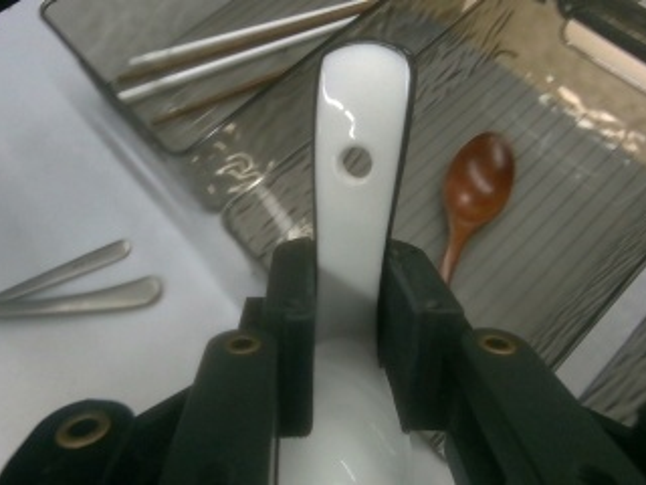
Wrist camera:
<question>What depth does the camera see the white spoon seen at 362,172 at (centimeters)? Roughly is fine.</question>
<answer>about 7 cm</answer>
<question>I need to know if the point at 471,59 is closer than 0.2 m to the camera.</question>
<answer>no</answer>
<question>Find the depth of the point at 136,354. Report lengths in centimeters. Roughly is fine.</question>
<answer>about 26 cm</answer>
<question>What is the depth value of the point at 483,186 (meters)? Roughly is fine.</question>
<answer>about 0.27 m</answer>
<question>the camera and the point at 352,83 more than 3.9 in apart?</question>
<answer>no</answer>
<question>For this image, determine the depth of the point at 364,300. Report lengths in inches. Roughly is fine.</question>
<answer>about 3 in</answer>
